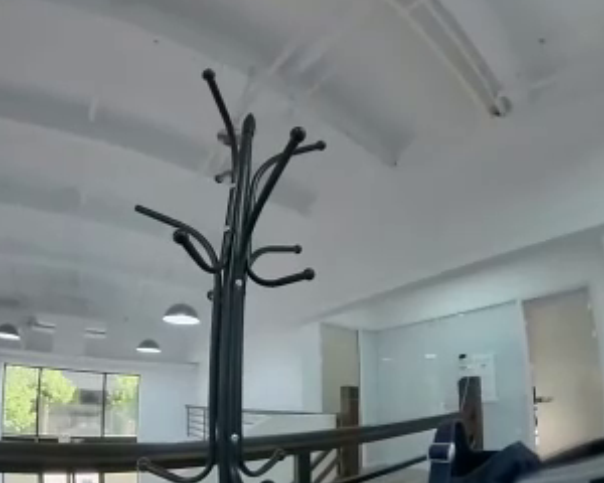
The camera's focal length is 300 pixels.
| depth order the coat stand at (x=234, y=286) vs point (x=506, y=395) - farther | point (x=506, y=395) |
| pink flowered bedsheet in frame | no |
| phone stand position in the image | can't see any phone stand |
